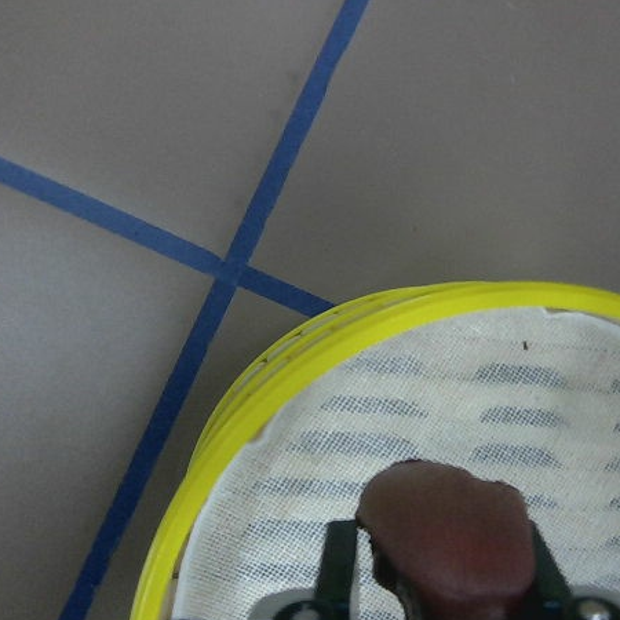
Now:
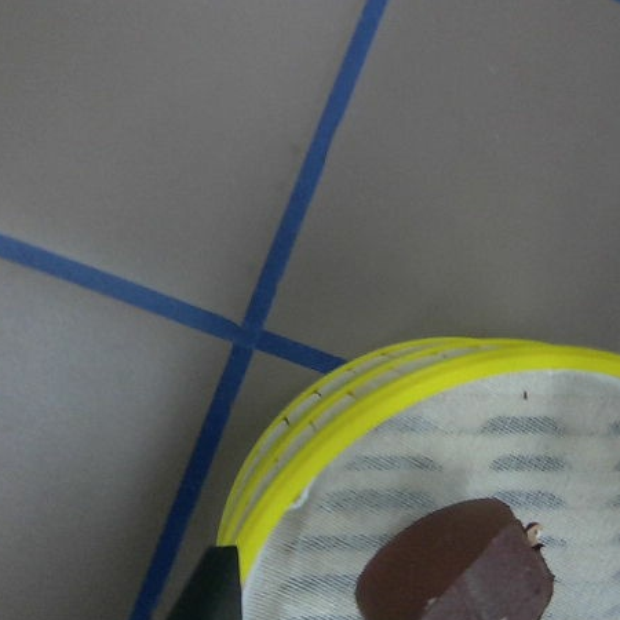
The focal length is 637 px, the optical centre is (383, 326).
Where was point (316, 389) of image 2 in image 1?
[299, 331]
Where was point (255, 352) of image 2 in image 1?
[238, 289]
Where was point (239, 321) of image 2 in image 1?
[222, 255]
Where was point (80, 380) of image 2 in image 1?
[48, 306]
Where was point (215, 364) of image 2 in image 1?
[193, 299]
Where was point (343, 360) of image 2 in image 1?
[332, 304]
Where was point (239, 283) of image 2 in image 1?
[223, 214]
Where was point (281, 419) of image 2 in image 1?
[260, 360]
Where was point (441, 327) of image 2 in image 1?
[437, 277]
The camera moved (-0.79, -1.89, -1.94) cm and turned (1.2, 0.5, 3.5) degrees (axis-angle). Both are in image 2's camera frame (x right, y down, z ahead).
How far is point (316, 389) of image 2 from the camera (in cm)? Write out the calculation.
Match in image 1: (299, 331)
Lens distortion: small
Corrected for the turn = (299, 331) rotated by (-1.2, -0.5, -3.5) degrees = (294, 350)
Shift in y = 350 - 389 = -39 px
Pixels from centre = 350 - 326 = 24 px
Depth = (focal length × move down - pixels from centre × move ahead) / shift = (637 × (-1.89) - 24 × (-1.94)) / (-39) = (-1203.93 - (-46.56)) / (-39) = -1157.37 / (-39) = 29.7 cm
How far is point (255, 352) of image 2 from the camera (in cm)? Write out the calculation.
Match in image 1: (238, 289)
Lens distortion: small
Corrected for the turn = (238, 289) rotated by (-1.2, -0.5, -3.5) degrees = (231, 311)
Shift in y = 311 - 352 = -41 px
Pixels from centre = 311 - 326 = -15 px
Depth = (focal length × move down - pixels from centre × move ahead) / shift = (637 × (-1.89) - (-15) × (-1.94)) / (-41) = (-1203.93 - 29.1) / (-41) = -1233.03 / (-41) = 30.1 cm
